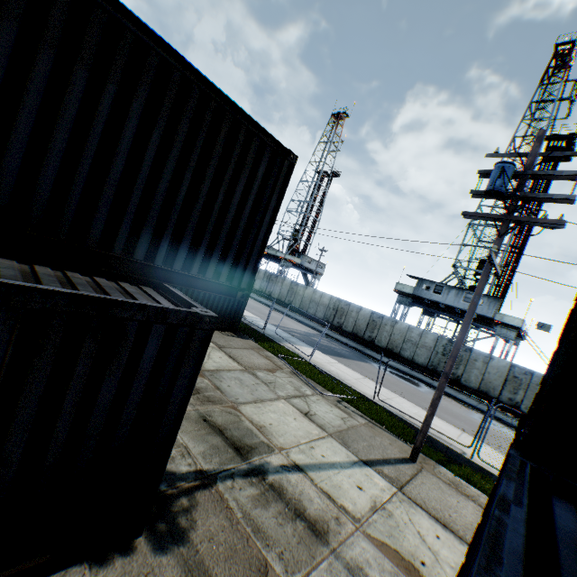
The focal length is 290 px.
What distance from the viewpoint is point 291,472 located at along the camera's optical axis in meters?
5.94

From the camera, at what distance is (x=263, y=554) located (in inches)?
159

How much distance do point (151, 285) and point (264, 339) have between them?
12005 mm

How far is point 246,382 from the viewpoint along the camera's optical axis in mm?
9523

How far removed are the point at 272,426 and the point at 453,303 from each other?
971 inches

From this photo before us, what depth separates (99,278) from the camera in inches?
150

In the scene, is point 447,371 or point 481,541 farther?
point 447,371

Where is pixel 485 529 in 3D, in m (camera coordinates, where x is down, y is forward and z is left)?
(1.33, 1.59, -1.08)

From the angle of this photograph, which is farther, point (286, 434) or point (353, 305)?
point (353, 305)

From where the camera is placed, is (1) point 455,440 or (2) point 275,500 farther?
(1) point 455,440

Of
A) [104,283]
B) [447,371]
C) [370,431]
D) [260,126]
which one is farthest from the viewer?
[370,431]

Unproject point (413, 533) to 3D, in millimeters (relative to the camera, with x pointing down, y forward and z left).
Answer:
(4656, 5488, -2375)

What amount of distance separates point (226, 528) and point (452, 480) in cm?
691

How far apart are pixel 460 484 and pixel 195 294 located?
1147 cm

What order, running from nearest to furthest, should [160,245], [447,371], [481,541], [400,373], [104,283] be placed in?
[481,541]
[104,283]
[160,245]
[447,371]
[400,373]

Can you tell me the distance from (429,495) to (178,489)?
19.4ft

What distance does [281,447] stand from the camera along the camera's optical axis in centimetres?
668

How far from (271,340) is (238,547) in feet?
42.1

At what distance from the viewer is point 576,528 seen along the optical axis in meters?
1.83

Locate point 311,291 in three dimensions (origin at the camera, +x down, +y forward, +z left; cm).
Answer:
(36, 3262, -260)

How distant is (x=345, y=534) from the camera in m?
4.90

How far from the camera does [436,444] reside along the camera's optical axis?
34.8ft

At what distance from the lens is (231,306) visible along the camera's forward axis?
48.1 feet
